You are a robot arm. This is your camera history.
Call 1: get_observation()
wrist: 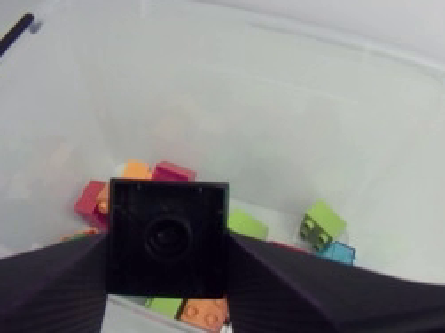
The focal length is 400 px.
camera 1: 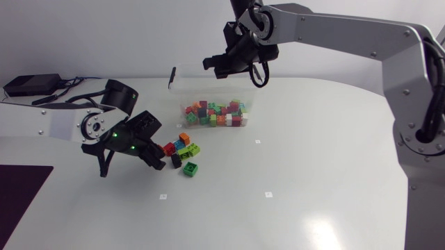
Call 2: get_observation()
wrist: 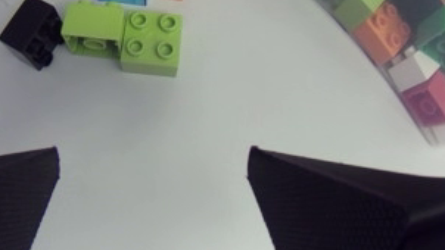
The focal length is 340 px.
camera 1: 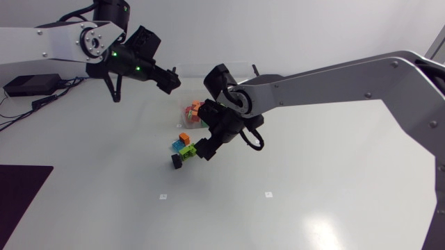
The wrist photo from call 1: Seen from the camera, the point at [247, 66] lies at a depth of 0.248 metres.
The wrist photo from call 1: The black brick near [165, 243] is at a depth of 0.104 metres.
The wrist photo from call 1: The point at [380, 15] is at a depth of 0.440 metres.
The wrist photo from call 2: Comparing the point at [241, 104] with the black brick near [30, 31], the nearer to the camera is the black brick near [30, 31].
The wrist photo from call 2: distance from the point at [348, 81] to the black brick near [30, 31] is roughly 0.198 metres
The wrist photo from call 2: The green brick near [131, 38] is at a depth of 0.170 metres.
